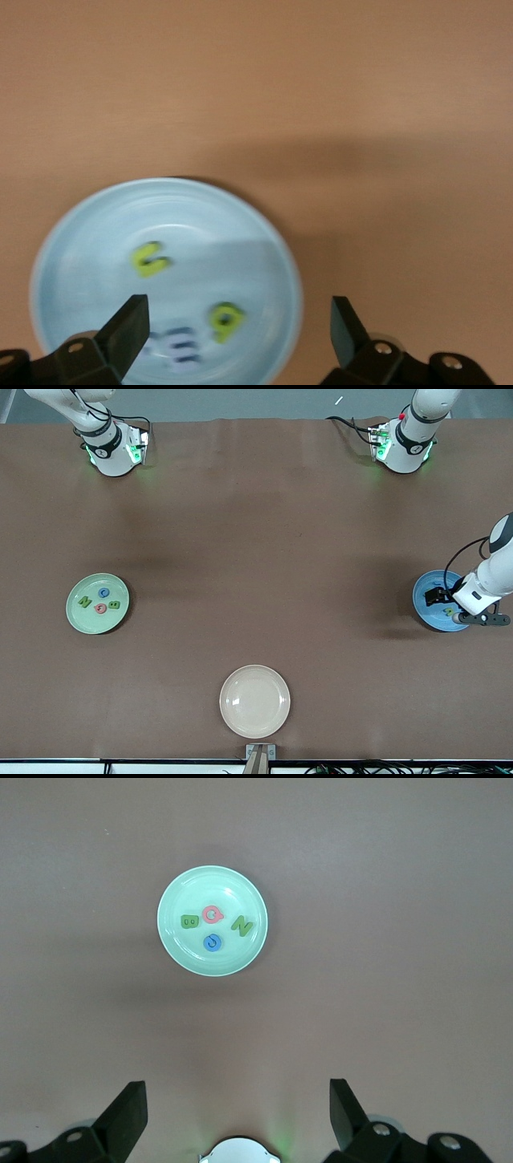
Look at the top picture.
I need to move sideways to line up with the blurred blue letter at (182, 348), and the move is 0.05 metres to the left.
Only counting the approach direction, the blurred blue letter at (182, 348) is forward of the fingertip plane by 0.09 metres.
